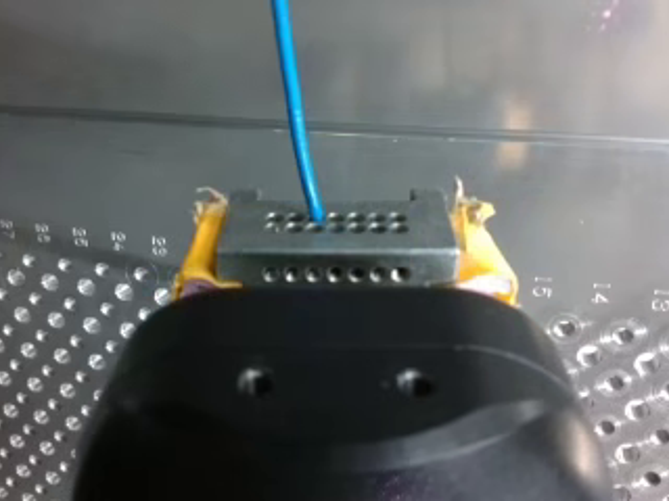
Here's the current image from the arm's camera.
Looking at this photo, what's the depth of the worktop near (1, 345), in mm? 323 millimeters.
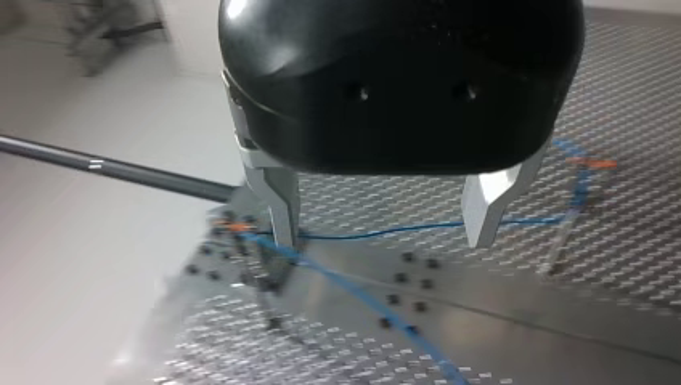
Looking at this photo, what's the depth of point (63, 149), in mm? 794 millimeters.
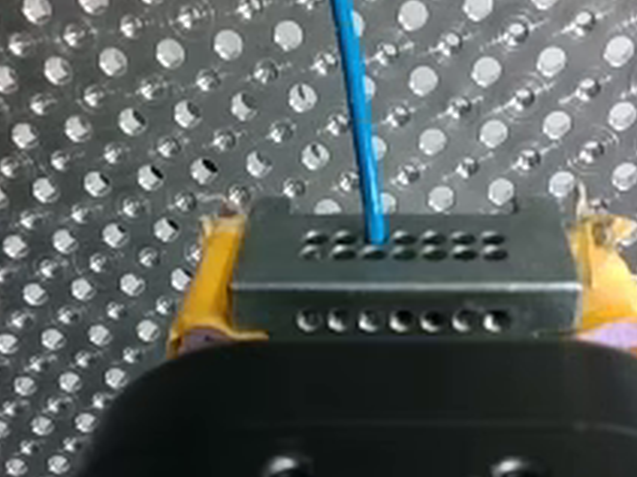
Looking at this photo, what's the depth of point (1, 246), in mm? 347 millimeters.
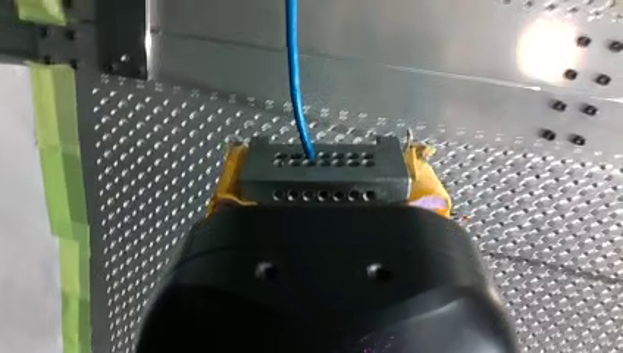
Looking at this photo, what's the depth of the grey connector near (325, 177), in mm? 111 millimeters.
